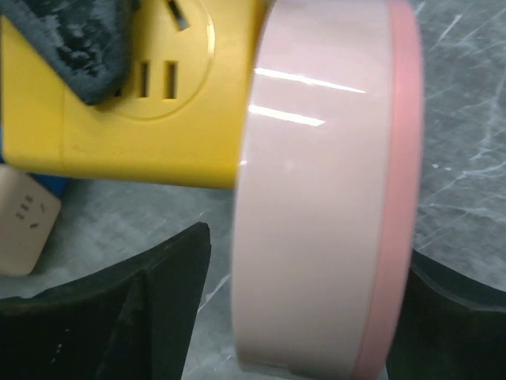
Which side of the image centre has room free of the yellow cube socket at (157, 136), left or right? right
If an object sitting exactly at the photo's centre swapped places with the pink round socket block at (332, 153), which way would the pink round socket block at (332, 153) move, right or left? left
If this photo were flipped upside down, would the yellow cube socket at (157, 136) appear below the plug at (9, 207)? yes
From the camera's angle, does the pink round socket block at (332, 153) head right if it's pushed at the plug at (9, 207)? no
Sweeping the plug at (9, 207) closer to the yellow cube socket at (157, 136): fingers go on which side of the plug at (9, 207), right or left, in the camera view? left
